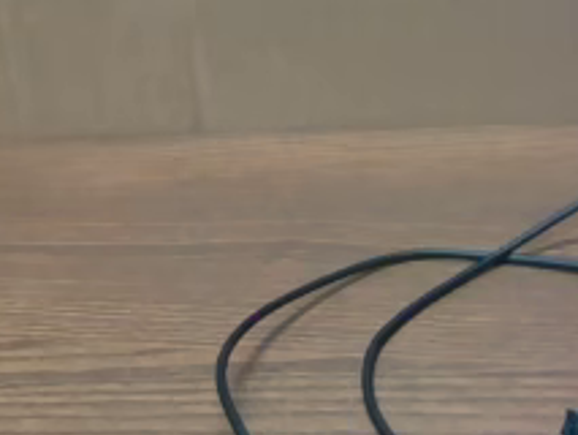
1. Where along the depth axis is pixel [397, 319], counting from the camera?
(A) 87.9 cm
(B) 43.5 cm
(B)
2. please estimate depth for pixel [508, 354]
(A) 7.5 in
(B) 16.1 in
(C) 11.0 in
(B)
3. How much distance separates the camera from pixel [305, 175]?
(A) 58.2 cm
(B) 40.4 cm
(A)
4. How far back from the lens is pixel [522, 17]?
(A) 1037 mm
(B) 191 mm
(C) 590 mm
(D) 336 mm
(C)
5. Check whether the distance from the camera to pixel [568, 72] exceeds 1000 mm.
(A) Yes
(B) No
(B)
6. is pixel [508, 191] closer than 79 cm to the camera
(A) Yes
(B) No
(A)
